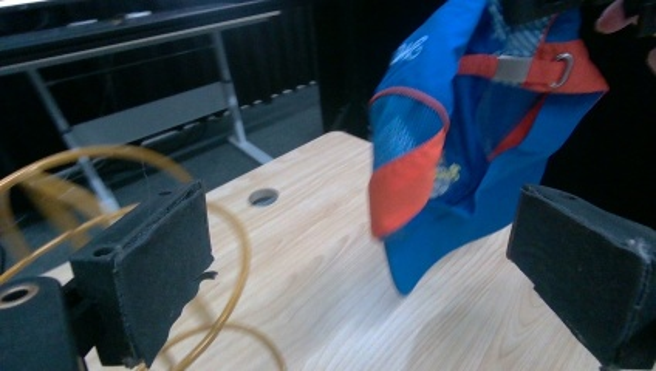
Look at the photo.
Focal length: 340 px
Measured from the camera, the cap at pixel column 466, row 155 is 265 mm away.
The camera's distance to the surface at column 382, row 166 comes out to 190 mm.
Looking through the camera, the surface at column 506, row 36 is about 213 mm away.
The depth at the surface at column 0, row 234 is 1480 mm.
